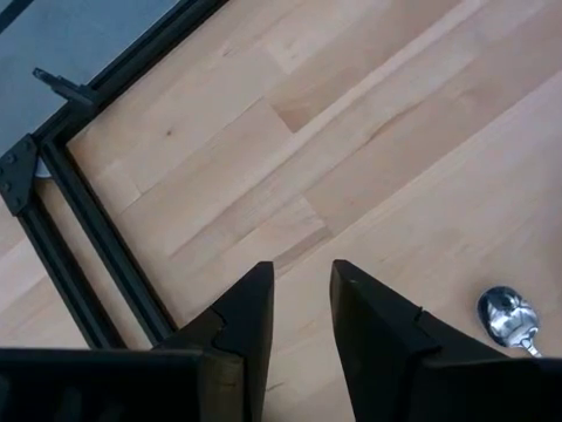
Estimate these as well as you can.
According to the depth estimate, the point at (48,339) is 36 cm from the camera.
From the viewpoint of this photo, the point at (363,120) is 33 cm away.
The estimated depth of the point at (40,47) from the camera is 143 cm.
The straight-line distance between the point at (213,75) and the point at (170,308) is 23 cm.
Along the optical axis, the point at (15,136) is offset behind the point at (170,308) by 104 cm.
